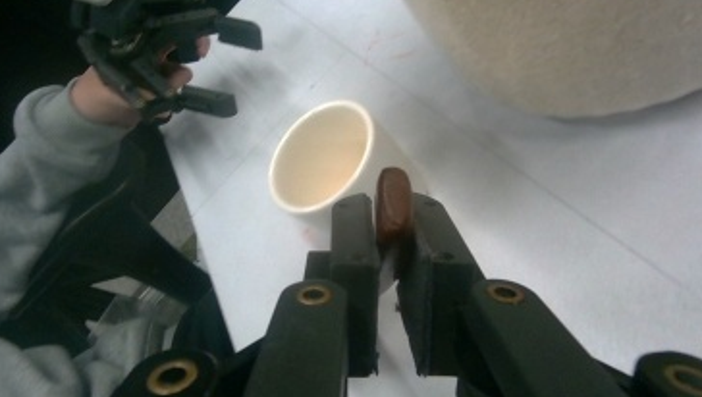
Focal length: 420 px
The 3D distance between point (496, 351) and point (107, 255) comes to 53.5 cm.
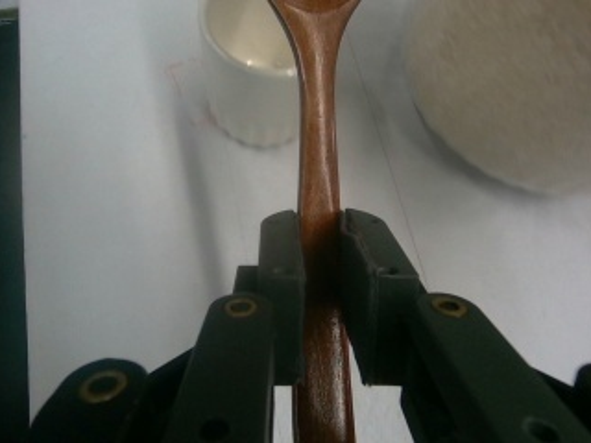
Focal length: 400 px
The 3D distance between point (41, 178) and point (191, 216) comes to 8.2 cm.
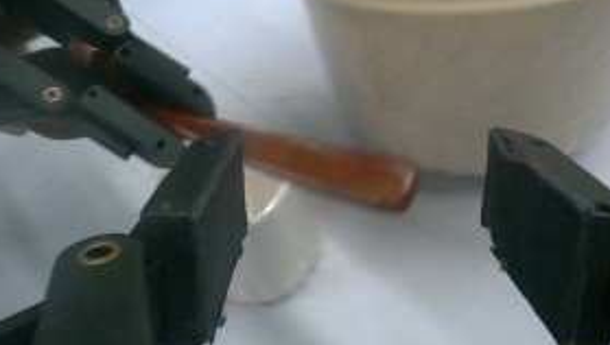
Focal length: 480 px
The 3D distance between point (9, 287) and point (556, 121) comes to 31.6 cm.
